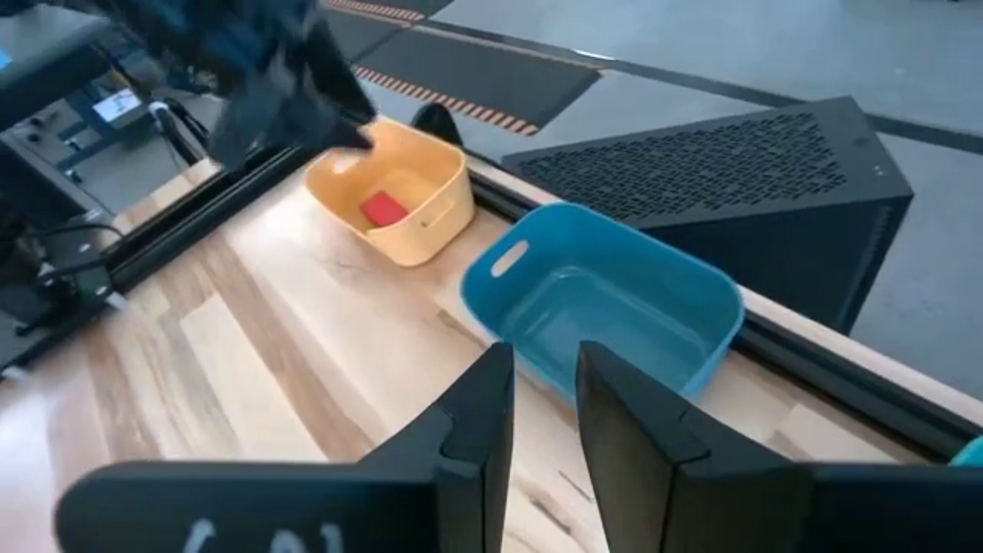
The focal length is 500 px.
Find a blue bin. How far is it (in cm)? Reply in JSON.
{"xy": [575, 281], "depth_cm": 37.2}
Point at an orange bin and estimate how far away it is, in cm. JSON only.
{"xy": [415, 168], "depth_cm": 50.0}
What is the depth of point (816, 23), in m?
2.001
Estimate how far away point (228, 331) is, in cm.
45.0
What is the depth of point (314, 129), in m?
0.347
